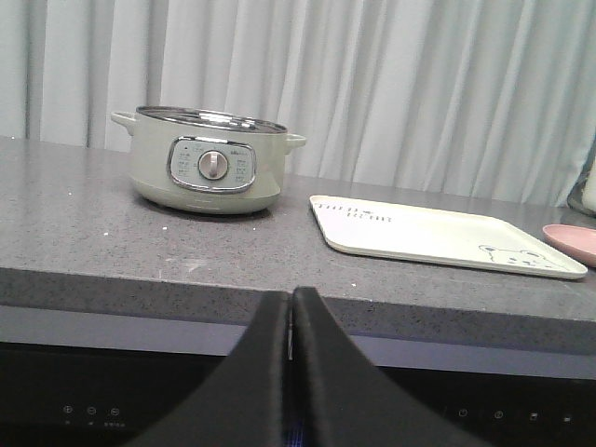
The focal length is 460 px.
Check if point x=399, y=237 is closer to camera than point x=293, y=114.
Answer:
Yes.
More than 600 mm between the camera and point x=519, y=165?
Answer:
Yes.
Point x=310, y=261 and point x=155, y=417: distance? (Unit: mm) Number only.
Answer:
248
